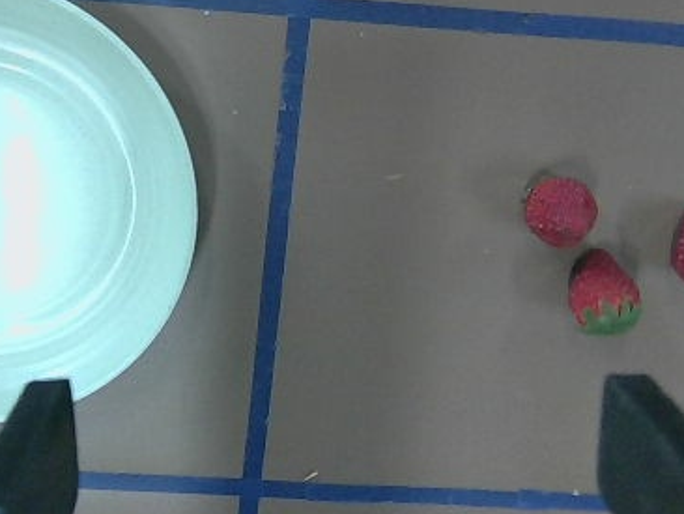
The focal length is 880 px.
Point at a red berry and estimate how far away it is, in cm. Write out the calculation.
Position in the image: (559, 206)
Opposite edges: (531, 191), (589, 229)
Span in the image = sqrt((589 - 531)^2 + (229 - 191)^2) = 69 px
Actual span ≈ 3.0 cm
Depth = focal length * actual span / span in the image = 880 * 3.0 / 69 = 38.3 cm
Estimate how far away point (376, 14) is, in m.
0.385
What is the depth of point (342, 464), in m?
0.442
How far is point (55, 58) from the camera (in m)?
0.375
